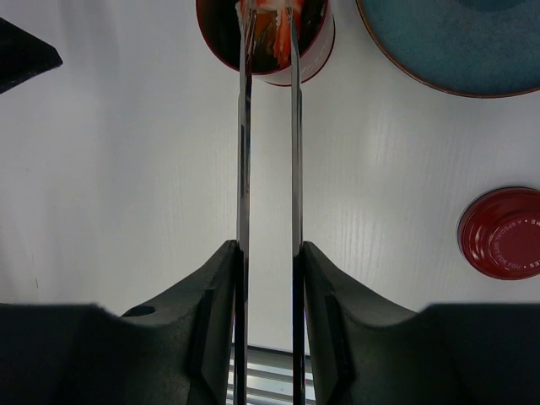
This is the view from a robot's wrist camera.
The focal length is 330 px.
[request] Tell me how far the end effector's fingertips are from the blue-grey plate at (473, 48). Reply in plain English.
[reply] From the fingertips, the distance to the blue-grey plate at (473, 48) comes to 23.7 cm.
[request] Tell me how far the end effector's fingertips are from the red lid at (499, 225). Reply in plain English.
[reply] From the fingertips, the distance to the red lid at (499, 225) comes to 22.7 cm.
